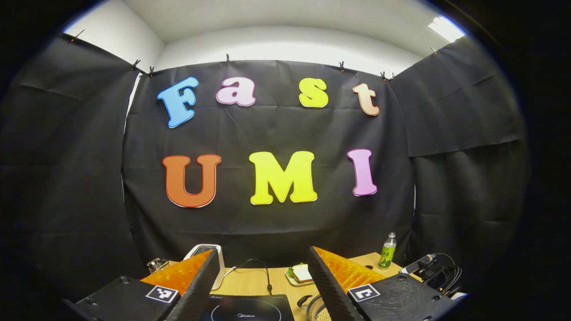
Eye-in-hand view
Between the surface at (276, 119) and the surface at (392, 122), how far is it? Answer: 80.7 cm
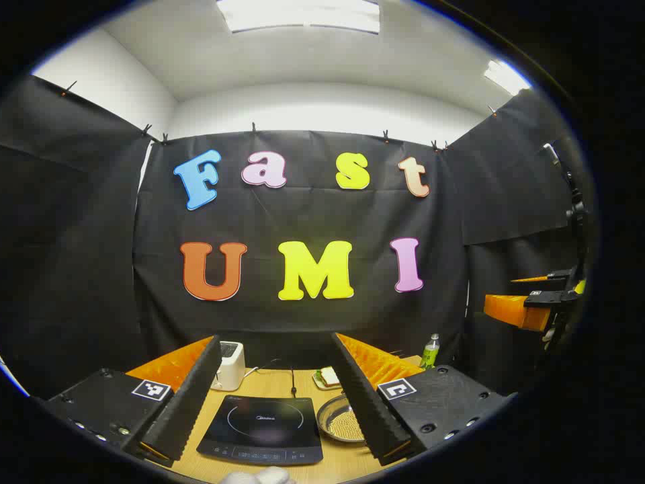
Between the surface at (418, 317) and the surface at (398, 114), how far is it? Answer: 185.8 cm
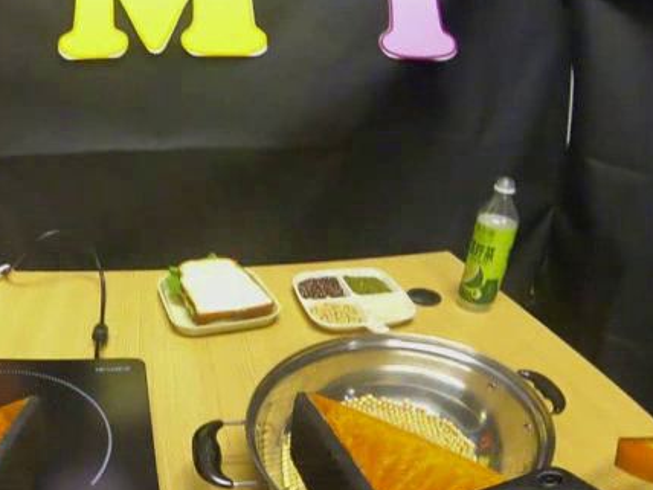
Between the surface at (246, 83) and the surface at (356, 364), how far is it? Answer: 54.2 cm
